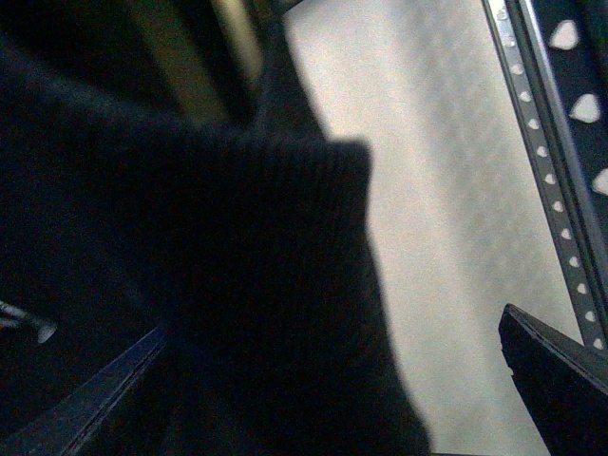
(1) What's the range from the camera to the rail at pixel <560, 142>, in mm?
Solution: 265
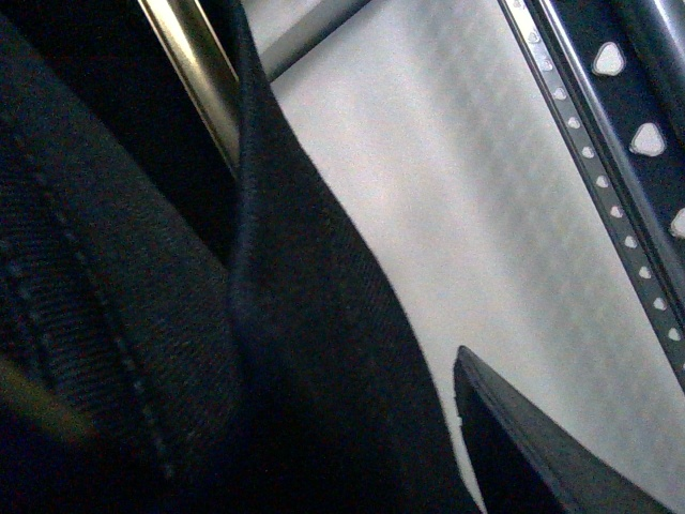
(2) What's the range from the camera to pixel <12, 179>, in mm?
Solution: 63
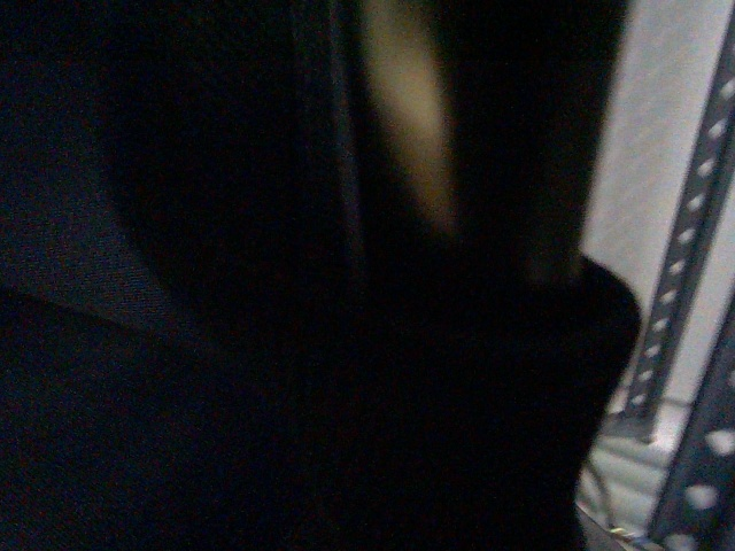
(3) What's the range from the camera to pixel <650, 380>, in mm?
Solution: 768
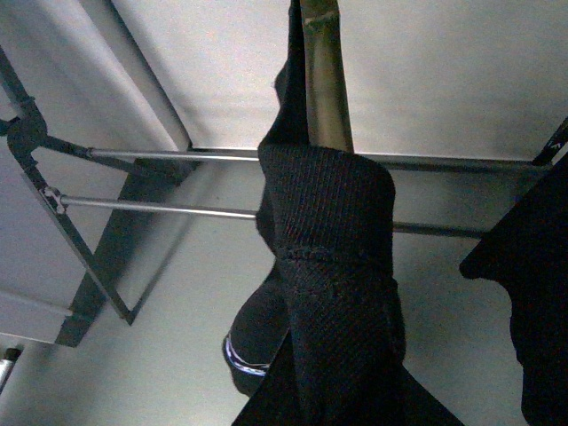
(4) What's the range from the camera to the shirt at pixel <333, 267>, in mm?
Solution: 65
